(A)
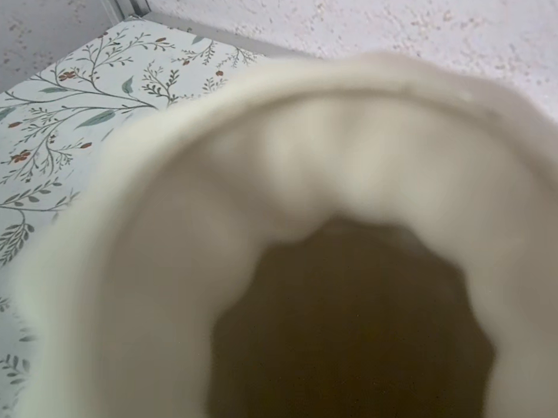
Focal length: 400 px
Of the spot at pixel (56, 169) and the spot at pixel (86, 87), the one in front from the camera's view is the spot at pixel (56, 169).
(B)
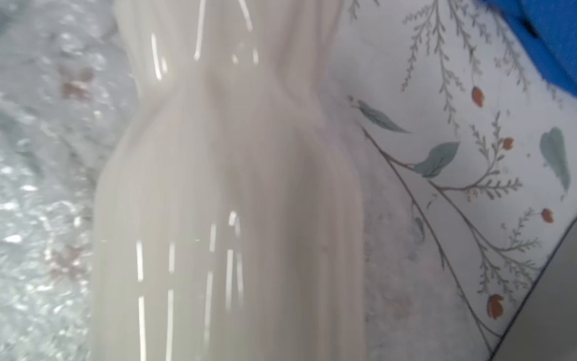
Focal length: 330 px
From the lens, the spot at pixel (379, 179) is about 16.2 cm away.
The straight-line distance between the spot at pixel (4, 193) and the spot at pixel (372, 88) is 15.7 cm.
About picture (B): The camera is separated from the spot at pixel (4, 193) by 10.1 cm.
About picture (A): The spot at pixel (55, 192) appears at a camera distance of 32.9 cm.
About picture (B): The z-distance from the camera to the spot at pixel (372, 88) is 16.6 cm.
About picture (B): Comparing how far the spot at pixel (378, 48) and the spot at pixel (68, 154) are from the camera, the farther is the spot at pixel (378, 48).
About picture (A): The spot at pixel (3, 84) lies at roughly 48.9 cm from the camera.
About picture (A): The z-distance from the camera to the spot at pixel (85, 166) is 34.1 cm.
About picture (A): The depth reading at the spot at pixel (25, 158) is 36.1 cm.
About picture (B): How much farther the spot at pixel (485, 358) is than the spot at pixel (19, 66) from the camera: 6.6 cm.
